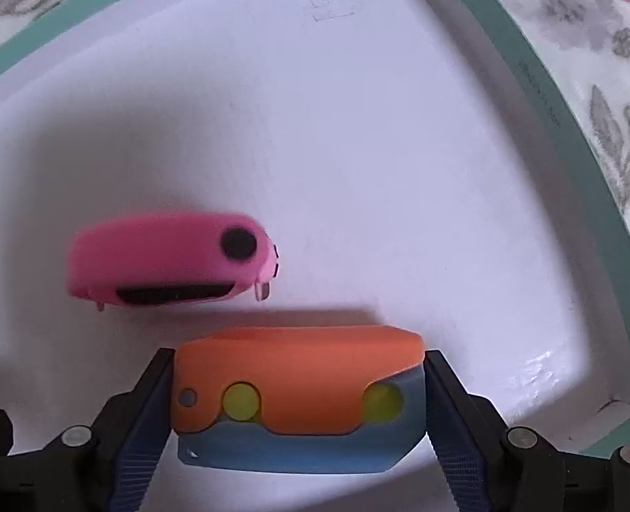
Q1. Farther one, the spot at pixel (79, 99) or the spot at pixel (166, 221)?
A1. the spot at pixel (79, 99)

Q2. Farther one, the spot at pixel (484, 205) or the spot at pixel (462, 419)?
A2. the spot at pixel (484, 205)

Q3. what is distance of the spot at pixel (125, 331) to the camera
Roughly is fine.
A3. 0.13 m

